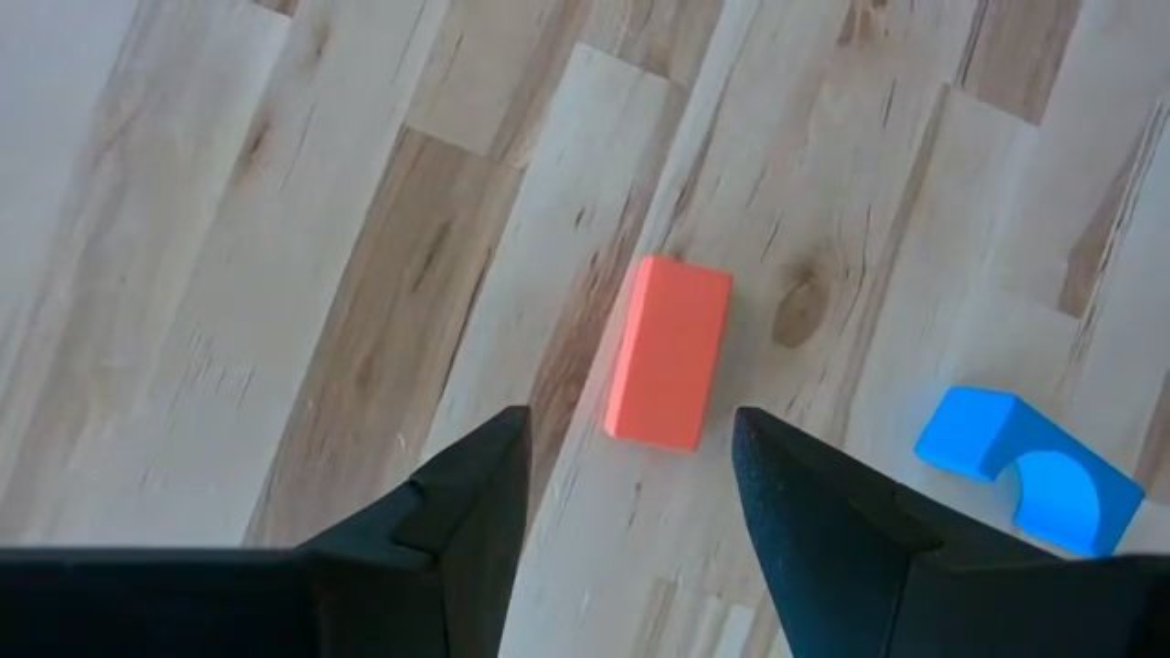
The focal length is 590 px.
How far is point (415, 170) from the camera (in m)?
0.193
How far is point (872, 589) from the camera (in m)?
0.066
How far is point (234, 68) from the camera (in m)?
0.186
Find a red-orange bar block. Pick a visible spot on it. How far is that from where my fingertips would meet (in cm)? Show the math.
Where the fingertips would meet: at (644, 438), depth ≈ 11.0 cm
Red-orange bar block: at (668, 351), depth ≈ 19.2 cm
Forward = object depth − fingertip depth = 19.2 − 11.0 = 8.2 cm
Right of the fingertips ≈ 1.5 cm
Down from the fingertips ≈ -1.4 cm
Distance = √(forward² + right² + down²) = √(8.2² + 1.5² + (-1.4)²) = 8.5 cm
